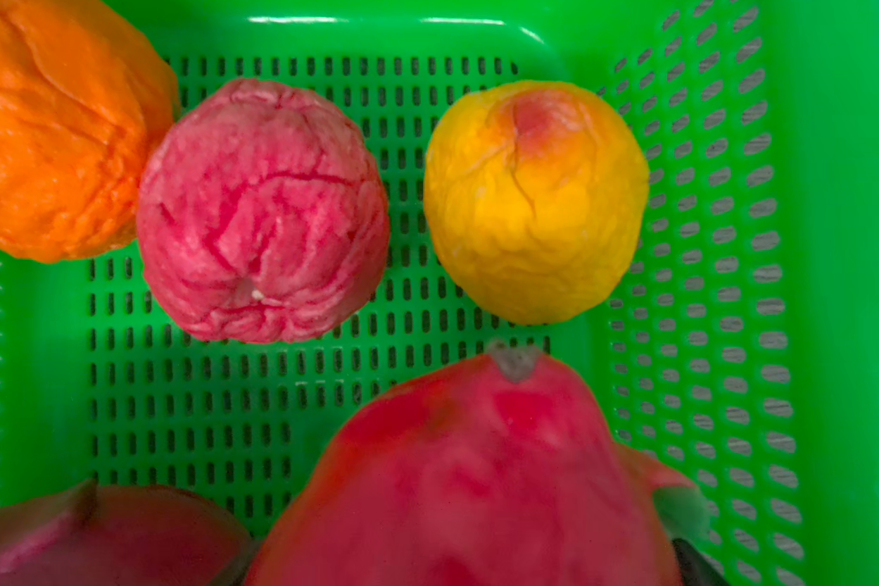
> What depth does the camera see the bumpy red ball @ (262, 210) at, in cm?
Looks like 11.1 centimetres.
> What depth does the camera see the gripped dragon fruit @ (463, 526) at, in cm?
Looks like 6.2 centimetres.
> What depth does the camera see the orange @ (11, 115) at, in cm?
Looks like 11.1 centimetres.
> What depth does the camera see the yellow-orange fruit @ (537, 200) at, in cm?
Looks like 11.5 centimetres.
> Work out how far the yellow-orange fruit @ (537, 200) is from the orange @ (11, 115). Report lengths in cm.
12.6 centimetres or so.
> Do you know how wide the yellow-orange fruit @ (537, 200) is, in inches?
I'd say 2.5 inches.
